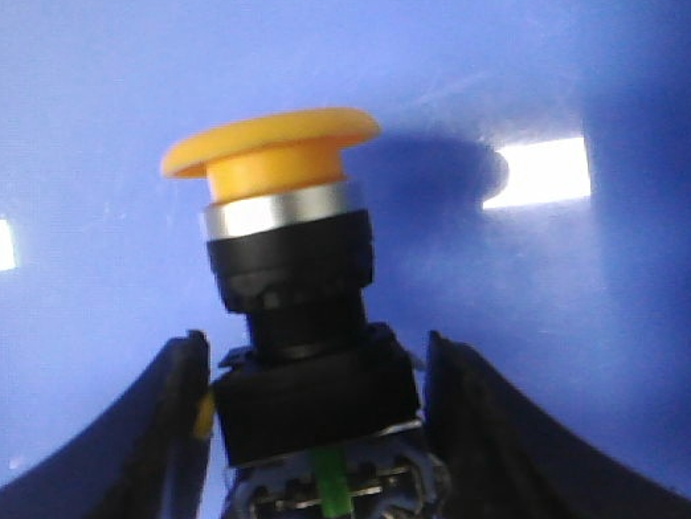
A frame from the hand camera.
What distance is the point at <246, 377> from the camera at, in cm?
10.7cm
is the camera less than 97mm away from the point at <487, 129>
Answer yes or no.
No
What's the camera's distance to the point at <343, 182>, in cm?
11.2cm
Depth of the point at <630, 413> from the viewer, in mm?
153mm
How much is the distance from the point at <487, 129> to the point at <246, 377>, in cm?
8.4cm
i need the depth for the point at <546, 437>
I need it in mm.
88mm
